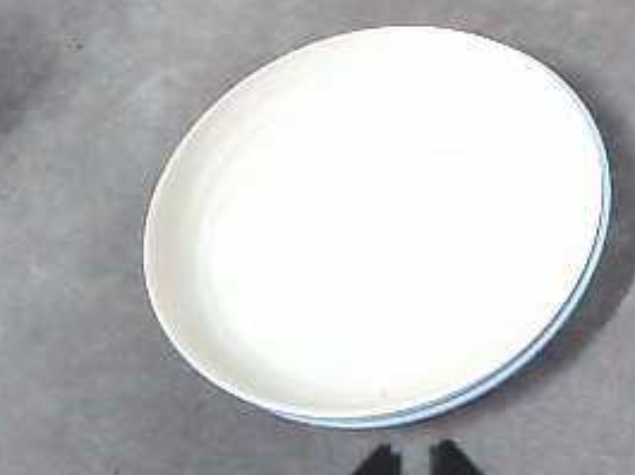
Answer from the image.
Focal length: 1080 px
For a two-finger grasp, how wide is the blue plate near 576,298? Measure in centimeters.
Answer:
Roughly 21.1 cm
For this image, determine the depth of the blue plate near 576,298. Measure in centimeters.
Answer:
Roughly 43.5 cm
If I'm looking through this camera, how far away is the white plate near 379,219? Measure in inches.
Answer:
Roughly 19.3 in
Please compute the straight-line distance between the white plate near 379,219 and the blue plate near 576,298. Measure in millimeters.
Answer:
Roughly 103 mm
